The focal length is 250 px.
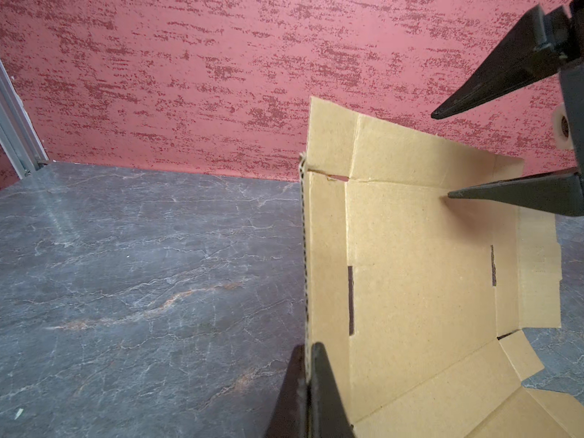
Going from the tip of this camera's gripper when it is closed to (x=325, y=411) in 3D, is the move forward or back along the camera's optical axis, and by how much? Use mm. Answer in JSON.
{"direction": "back", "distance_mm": 31}

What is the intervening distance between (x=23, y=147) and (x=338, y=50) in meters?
0.570

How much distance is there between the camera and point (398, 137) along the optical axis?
5.63 inches

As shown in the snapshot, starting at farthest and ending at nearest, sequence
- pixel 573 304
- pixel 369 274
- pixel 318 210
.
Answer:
1. pixel 573 304
2. pixel 369 274
3. pixel 318 210

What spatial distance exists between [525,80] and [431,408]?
20.7cm

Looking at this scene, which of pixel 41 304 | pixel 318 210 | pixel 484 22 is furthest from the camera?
pixel 484 22

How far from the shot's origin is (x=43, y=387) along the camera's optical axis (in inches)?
8.11

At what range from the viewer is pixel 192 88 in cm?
43.5

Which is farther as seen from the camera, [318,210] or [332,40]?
[332,40]

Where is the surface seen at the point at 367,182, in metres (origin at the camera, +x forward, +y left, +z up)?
(0.136, -0.043, 0.019)

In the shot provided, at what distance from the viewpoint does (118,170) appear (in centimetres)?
47.3

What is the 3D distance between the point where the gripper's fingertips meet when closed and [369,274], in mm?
58

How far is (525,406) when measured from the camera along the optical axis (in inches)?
7.54

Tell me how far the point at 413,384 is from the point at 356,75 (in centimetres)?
42.5

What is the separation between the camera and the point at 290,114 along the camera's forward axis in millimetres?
456

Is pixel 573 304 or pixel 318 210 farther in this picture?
pixel 573 304

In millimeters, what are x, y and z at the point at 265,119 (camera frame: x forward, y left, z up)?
(461, 48, 173)

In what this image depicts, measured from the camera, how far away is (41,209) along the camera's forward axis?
0.371m

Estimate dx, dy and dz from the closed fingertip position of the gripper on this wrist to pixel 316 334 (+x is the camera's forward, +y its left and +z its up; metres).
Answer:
(0.004, -0.004, 0.007)

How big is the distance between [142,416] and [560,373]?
1.272 ft

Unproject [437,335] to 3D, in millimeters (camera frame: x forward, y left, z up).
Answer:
(160, -98, -74)

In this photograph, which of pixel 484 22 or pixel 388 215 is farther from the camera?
pixel 484 22

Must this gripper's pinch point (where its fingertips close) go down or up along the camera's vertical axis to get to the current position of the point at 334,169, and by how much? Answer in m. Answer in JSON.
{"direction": "up", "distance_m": 0.073}

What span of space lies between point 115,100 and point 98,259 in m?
0.288

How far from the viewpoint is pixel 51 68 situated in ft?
1.395

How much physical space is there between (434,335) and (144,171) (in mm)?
511

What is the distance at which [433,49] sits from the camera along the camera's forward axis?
0.393 m
